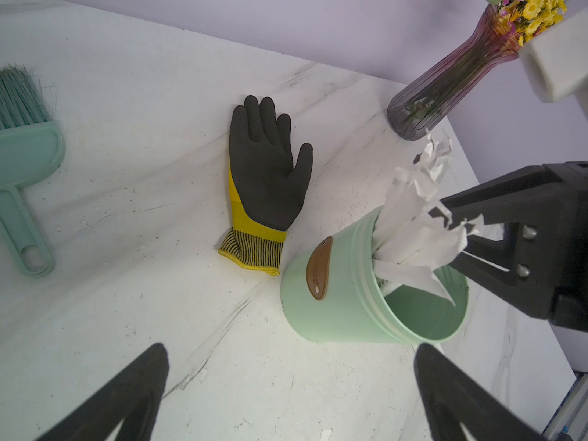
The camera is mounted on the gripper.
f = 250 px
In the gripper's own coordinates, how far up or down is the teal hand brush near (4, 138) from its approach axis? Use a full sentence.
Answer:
Aligning the fingers with the teal hand brush near (4, 138), as seen in the wrist camera, takes a vertical move of 4.7 cm up.
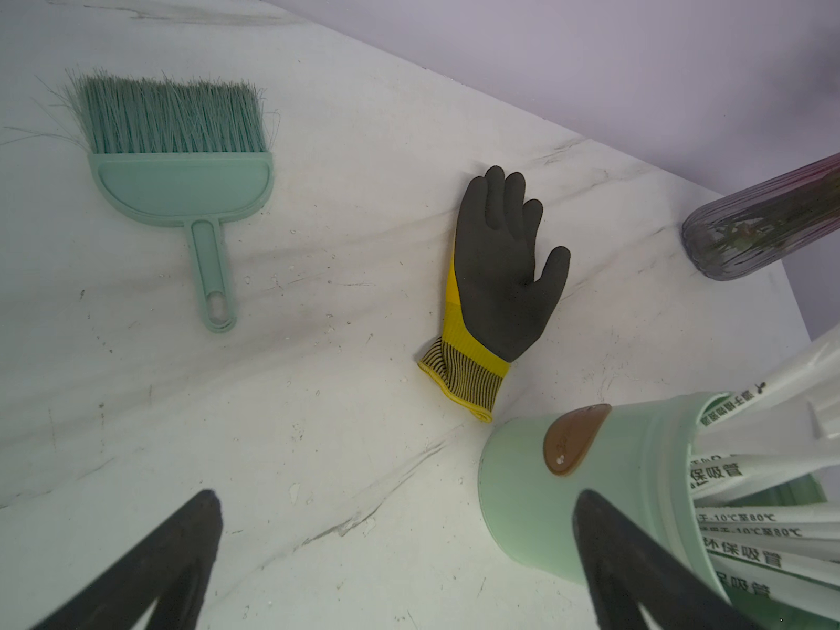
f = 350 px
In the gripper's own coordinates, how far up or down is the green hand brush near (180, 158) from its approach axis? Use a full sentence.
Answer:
Aligning the fingers with the green hand brush near (180, 158), as seen in the wrist camera, takes a vertical move of 6.4 cm up.
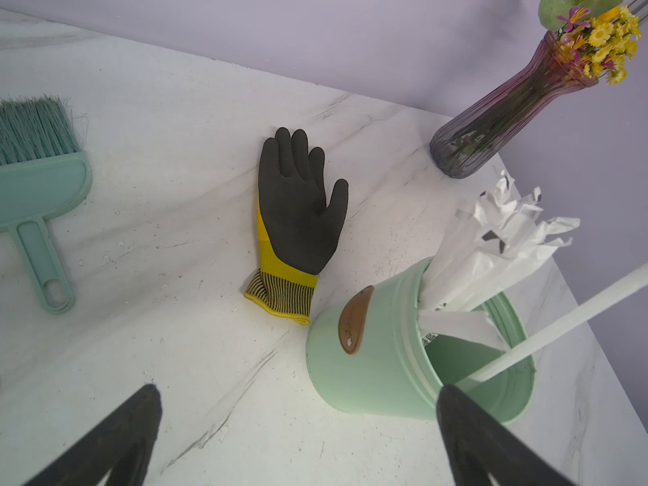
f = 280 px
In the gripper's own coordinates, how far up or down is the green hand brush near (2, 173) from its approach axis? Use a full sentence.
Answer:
Aligning the fingers with the green hand brush near (2, 173), as seen in the wrist camera, takes a vertical move of 3.2 cm up.
